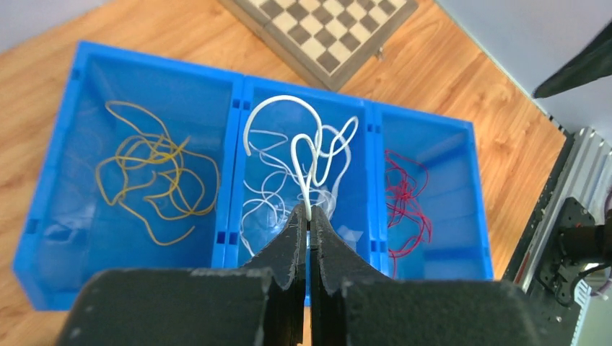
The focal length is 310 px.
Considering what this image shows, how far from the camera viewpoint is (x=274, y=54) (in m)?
0.481

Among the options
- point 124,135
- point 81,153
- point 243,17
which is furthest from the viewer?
point 243,17

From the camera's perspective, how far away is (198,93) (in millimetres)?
341

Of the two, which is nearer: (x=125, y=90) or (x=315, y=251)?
(x=315, y=251)

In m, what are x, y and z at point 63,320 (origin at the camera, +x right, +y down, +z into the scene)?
(-0.251, 0.146, 0.312)

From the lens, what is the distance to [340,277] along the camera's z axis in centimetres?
7.2

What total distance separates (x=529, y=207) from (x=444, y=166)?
0.252 meters

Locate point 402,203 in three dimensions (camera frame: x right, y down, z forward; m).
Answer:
(0.138, 0.042, 0.474)

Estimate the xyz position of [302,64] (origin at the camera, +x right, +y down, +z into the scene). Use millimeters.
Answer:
(-14, -167, 465)

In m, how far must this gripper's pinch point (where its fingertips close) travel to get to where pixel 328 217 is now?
0.270

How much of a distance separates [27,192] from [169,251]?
0.161 metres

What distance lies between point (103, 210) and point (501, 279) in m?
0.578

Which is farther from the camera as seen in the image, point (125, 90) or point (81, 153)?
point (125, 90)

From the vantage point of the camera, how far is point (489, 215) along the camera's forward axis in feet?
1.740

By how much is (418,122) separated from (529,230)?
1.112ft

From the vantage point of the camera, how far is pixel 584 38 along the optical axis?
1.942 feet

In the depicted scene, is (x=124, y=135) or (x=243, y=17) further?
(x=243, y=17)

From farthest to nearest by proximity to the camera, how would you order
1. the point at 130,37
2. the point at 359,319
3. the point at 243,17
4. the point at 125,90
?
the point at 243,17 → the point at 130,37 → the point at 125,90 → the point at 359,319

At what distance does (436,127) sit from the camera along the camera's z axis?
411 mm

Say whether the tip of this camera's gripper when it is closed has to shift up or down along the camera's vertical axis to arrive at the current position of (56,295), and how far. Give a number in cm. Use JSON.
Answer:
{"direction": "down", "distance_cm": 8.7}

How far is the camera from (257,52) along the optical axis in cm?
47.1

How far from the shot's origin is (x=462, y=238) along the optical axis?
39.7 cm

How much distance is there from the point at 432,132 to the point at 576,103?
49.3 centimetres

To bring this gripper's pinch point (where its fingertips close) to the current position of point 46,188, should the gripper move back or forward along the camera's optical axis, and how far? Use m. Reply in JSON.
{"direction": "forward", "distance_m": 0.096}

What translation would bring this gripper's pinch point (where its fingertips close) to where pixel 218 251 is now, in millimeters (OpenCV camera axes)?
(-80, 49, 123)

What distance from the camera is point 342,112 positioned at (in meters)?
0.374

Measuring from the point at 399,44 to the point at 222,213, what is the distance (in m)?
0.468
